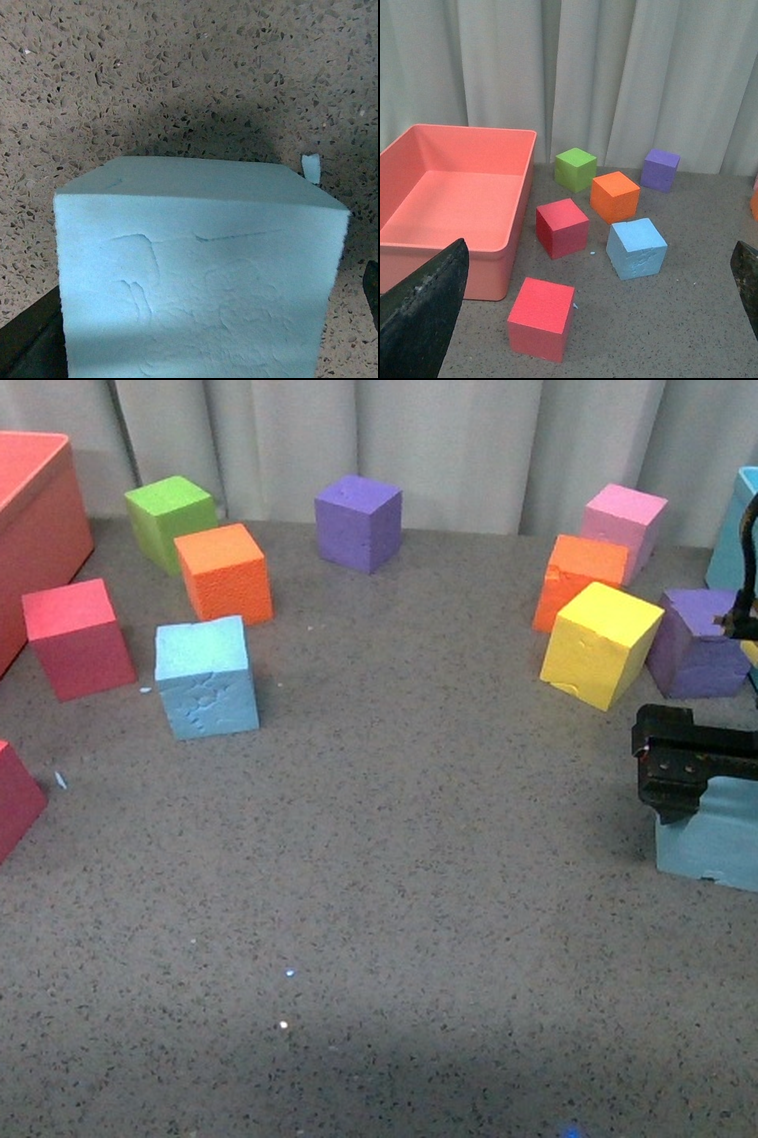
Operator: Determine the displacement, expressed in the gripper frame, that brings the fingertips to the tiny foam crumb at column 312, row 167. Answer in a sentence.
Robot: My fingers reach the tiny foam crumb at column 312, row 167 once I move 3.2 centimetres to the right, 2.2 centimetres up and 2.9 centimetres forward.
